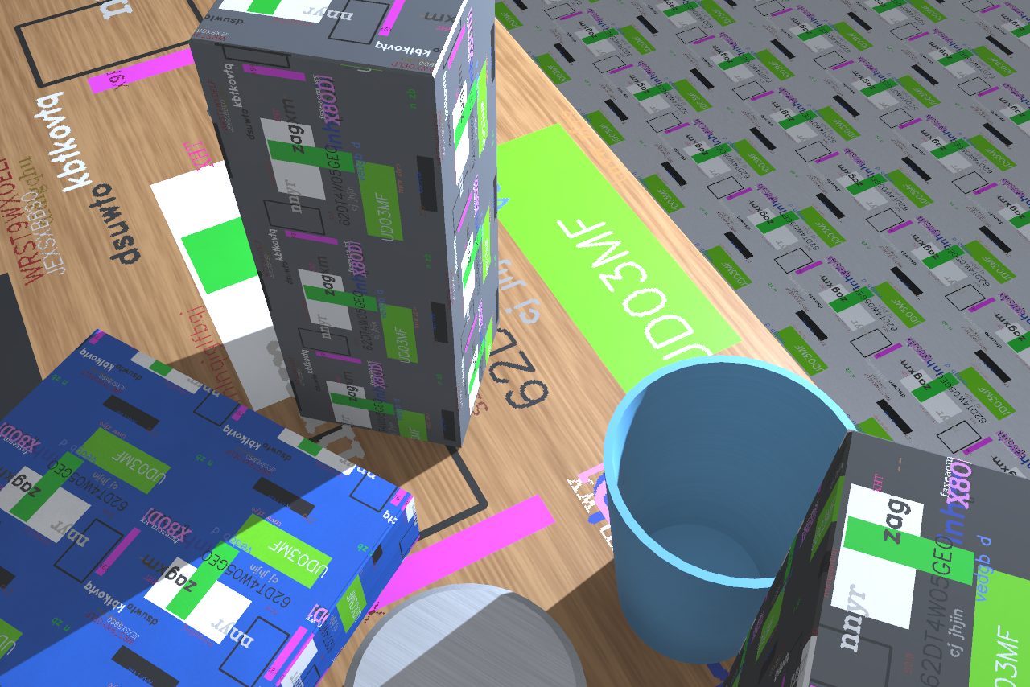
(1) From the camera, how far is the cup @ [711, 495]? No need to be exact.
Solution: Looking through the camera, the cup @ [711, 495] is about 41 centimetres away.
(2) Find the distance between the box @ [366, 196] and the camera. No need to be exact.
Solution: The range from the camera to the box @ [366, 196] is 33 centimetres.
(3) Judging from the image, how far is the spot at [868, 534] from the cup @ [711, 495]? No need to be exact.
Solution: The direct distance between the spot at [868, 534] and the cup @ [711, 495] works out to 22 centimetres.
(4) What depth would a depth sensor at the camera report for the spot at [868, 534]? No need to be exact.
Solution: In this image, the depth of the spot at [868, 534] is roughly 19 centimetres.
